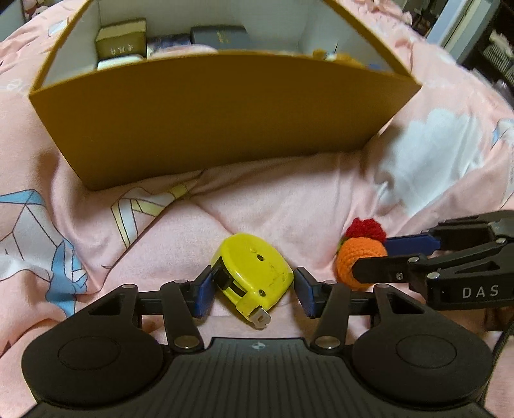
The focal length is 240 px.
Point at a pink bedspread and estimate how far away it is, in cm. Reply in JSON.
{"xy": [441, 160], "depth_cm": 19.1}
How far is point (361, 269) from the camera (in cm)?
15.9
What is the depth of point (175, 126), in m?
0.14
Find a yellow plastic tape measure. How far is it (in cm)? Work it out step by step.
Position in the image: (250, 272)
Edges: (219, 246), (278, 300)
Apparent size = √((278 − 219)² + (300 − 246)²) = 80 px
Physical size ≈ 4.7 cm
Depth = focal length × physical size ÷ apparent size = 240 × 4.7 ÷ 80 = 14.1 cm
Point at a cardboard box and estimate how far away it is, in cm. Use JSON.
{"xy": [131, 122], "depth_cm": 12.7}
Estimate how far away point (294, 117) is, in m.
0.17
